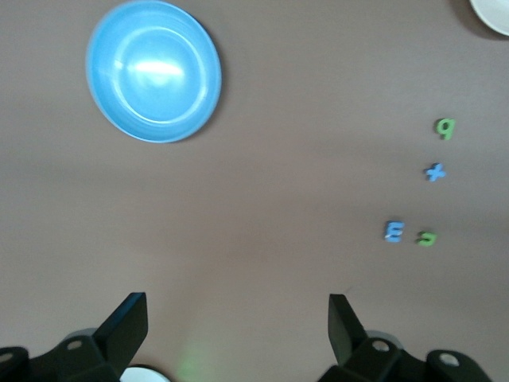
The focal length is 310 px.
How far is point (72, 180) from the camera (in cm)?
53.4
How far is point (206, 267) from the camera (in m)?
0.573
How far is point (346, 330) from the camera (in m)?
0.118
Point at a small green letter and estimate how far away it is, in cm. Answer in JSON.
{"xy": [446, 125], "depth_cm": 48.4}
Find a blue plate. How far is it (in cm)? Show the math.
Position in the image: (154, 67)
Edges: (87, 71), (220, 71)
Size in the image = 220 - 87 = 133 px
Actual size ≈ 20.0 cm
Distance = focal length × actual size / size in the image = 310 × 20.0 / 133 = 46.6 cm
